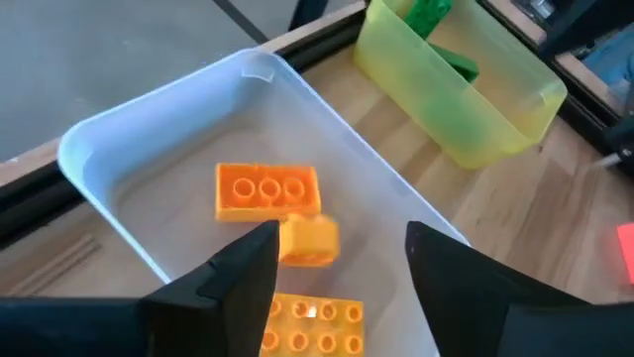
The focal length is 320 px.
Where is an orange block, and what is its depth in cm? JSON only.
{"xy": [263, 191], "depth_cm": 19.7}
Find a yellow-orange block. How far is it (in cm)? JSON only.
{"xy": [309, 233], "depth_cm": 18.8}
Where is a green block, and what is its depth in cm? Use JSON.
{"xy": [466, 65], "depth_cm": 32.3}
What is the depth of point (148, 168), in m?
0.199
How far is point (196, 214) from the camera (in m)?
0.199
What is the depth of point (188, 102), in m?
0.182
